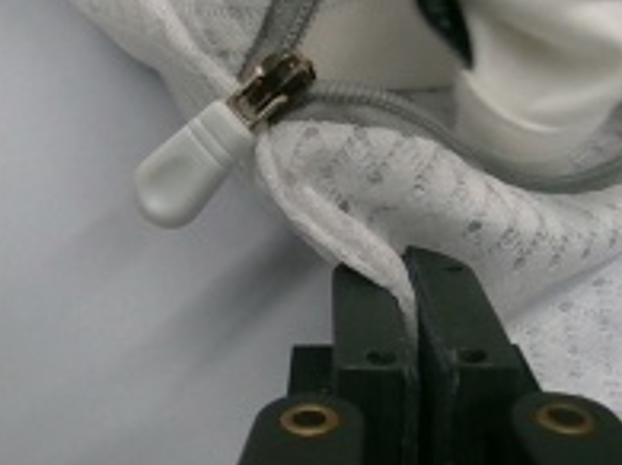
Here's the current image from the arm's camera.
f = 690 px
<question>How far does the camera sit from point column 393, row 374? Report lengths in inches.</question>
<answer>roughly 3.0in</answer>
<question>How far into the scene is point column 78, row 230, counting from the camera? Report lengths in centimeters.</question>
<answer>roughly 12.5cm</answer>
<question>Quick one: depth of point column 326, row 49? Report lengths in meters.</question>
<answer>roughly 0.124m</answer>
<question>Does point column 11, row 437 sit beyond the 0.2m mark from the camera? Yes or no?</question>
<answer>no</answer>
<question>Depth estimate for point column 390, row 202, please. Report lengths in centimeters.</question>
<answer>roughly 10.1cm</answer>
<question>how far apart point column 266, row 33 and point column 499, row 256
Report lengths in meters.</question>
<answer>roughly 0.052m</answer>
